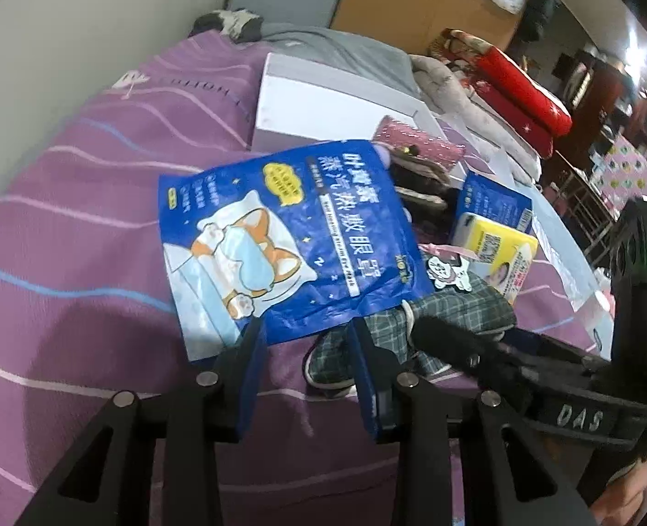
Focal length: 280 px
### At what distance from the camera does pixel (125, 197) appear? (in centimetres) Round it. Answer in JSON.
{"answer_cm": 13}

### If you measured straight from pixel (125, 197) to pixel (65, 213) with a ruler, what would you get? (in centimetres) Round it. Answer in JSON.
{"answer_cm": 4}

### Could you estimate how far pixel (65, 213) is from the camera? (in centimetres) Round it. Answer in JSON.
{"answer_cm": 11}

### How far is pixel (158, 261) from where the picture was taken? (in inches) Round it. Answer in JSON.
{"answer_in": 5}

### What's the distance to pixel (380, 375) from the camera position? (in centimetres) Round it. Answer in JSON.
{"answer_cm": 8}

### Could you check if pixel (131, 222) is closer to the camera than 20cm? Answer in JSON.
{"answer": true}

